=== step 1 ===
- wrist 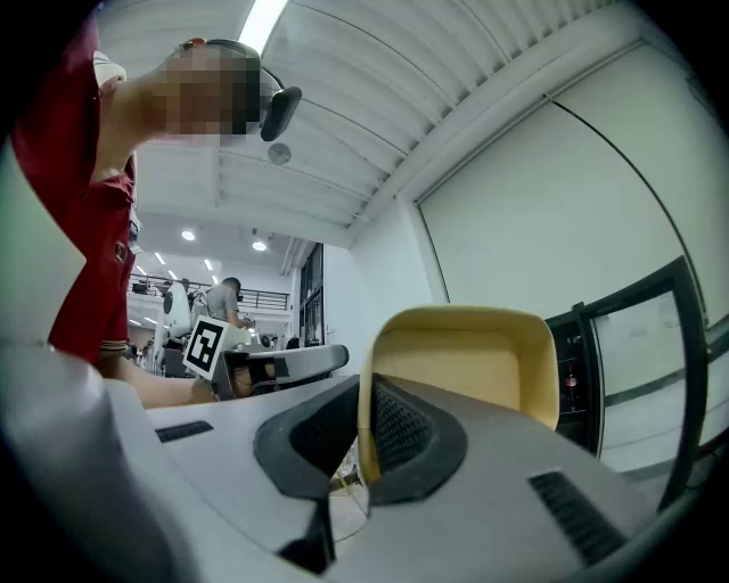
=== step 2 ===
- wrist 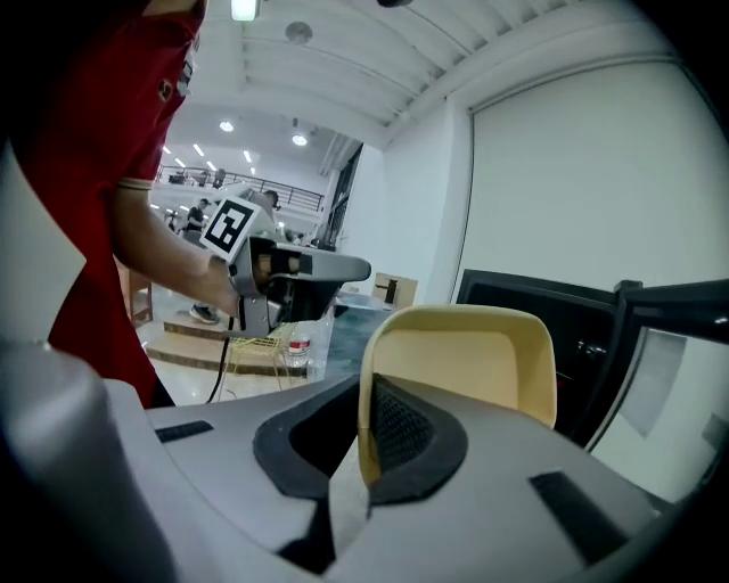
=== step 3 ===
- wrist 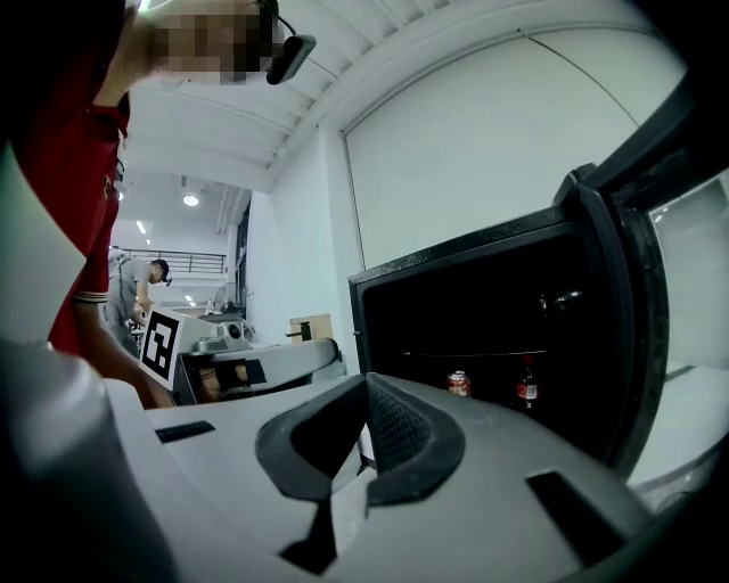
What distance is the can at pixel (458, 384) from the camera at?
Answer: Around 1.2 ft
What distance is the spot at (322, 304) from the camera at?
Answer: Around 3.5 ft
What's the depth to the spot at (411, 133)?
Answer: Around 2.8 ft
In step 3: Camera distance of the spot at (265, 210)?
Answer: Around 6.4 ft
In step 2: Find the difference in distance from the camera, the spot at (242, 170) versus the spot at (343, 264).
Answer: Around 16.3 ft
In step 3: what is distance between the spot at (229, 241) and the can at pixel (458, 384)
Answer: Around 22.3 ft
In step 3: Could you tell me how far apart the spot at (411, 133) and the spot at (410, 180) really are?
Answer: Around 1.2 ft
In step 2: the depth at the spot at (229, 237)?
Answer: Around 0.5 ft
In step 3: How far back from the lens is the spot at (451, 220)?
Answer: Around 2.5 ft
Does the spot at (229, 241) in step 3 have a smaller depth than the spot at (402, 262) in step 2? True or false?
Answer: False
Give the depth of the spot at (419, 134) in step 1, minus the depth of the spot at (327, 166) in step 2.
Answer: -13.6 ft
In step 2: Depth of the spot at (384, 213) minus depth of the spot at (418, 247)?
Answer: Around 1.8 ft
